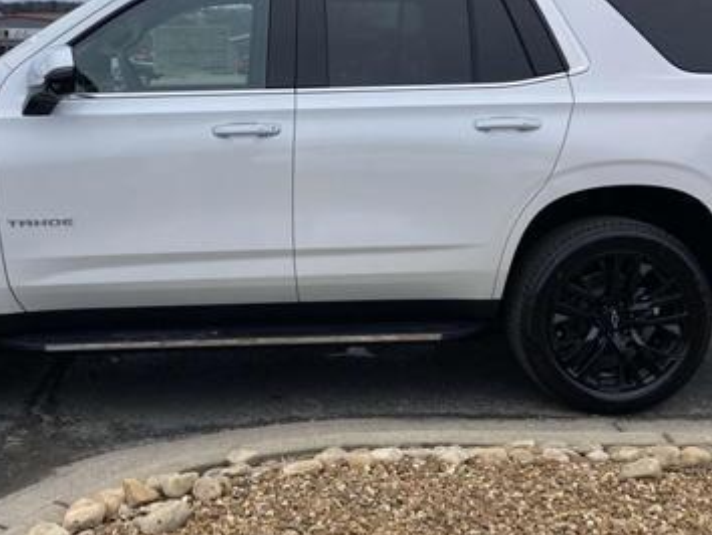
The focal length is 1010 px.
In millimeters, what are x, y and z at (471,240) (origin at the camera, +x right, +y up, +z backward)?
(487, 119, -4346)

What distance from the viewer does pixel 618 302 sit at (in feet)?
14.8

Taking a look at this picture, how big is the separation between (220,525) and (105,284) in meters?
1.38

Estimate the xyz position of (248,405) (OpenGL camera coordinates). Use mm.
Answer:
(-500, -633, -4690)

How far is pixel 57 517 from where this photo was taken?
346 centimetres

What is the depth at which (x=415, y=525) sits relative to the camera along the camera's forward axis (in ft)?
10.3

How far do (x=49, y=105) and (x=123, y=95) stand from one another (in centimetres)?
31

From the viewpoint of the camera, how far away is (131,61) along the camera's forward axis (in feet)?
13.7

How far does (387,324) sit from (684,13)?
1904 mm

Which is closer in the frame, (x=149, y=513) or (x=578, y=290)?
(x=149, y=513)

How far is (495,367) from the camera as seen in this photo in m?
5.33

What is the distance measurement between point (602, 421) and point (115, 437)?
2094 mm

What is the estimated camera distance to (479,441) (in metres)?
4.02

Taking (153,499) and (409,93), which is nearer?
(153,499)

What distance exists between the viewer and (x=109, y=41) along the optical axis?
13.6 feet

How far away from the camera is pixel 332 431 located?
4253 millimetres

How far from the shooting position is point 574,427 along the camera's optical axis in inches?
174

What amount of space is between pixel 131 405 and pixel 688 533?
8.36 ft

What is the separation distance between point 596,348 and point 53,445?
2363mm

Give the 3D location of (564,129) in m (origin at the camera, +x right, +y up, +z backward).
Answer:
(0.87, 0.58, -4.30)
